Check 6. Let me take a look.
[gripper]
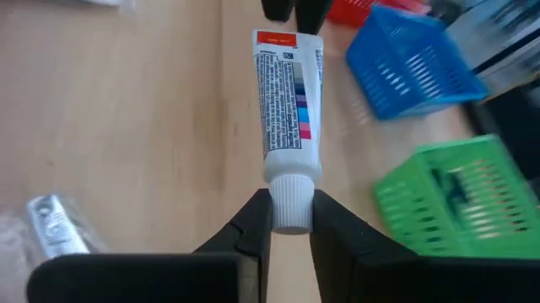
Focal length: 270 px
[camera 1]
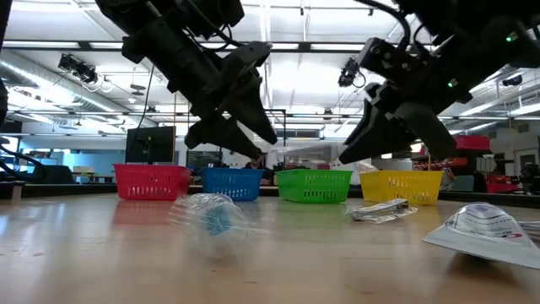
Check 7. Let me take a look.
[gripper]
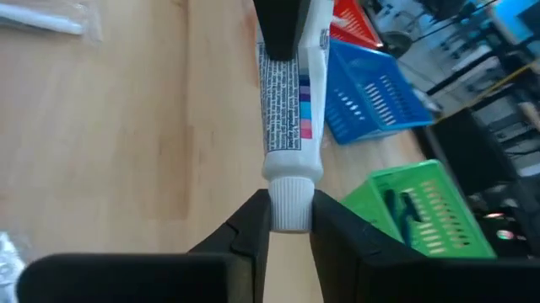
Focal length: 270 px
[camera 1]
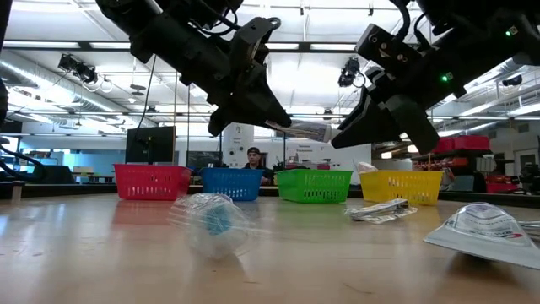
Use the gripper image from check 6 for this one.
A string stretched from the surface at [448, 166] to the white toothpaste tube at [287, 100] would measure 25.9 cm.
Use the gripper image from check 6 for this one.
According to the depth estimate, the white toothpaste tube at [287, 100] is 11.3 cm from the camera.
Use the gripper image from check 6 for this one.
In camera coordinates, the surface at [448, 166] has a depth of 29.0 cm.
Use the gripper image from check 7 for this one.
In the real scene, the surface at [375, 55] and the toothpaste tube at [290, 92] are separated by 30.2 cm, point to point.
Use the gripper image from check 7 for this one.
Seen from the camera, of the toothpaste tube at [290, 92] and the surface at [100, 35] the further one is the surface at [100, 35].
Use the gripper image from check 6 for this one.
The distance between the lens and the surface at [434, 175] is 28.1 cm.
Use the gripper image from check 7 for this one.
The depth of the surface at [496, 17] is 238.9 cm.
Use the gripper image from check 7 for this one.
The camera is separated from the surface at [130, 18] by 22.2 cm.
